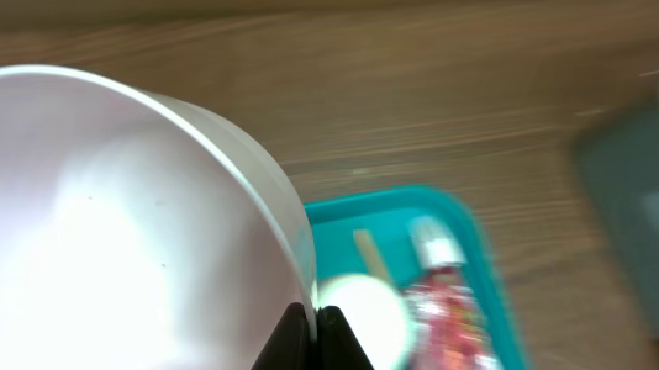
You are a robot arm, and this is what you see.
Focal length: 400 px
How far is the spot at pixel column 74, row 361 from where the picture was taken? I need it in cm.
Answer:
Close to 13.0 centimetres.
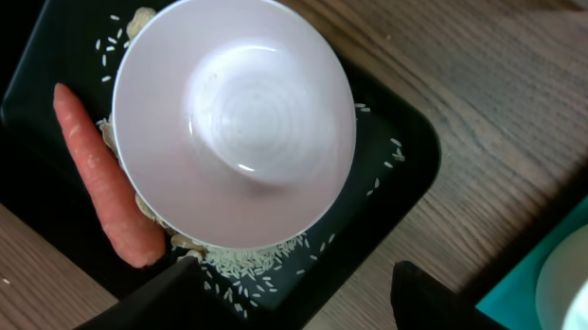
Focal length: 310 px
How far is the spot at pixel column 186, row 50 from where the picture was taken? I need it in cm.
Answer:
Close to 16.3 centimetres.
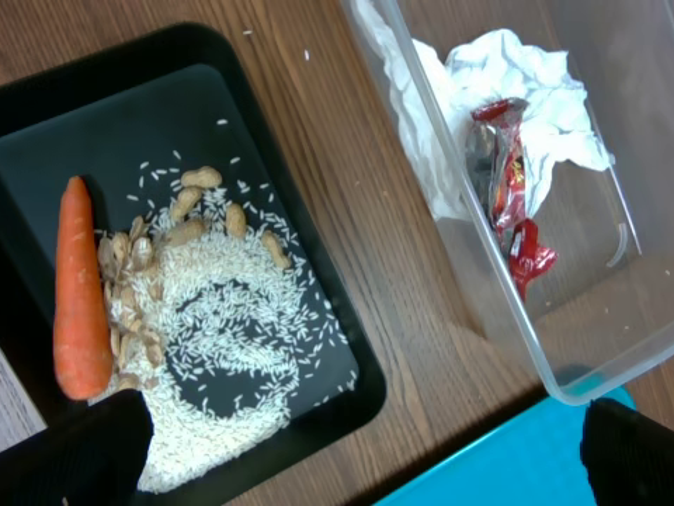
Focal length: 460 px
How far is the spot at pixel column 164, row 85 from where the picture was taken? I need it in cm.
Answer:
Close to 30.5 centimetres.
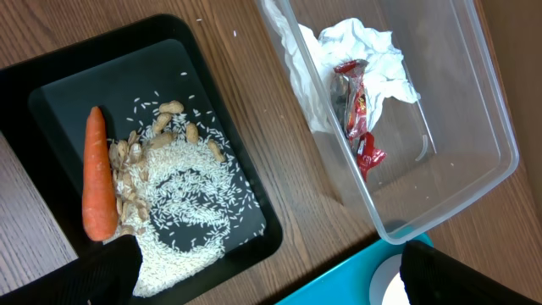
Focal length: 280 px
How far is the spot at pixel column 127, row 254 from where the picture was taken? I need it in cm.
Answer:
Close to 8.8 centimetres.
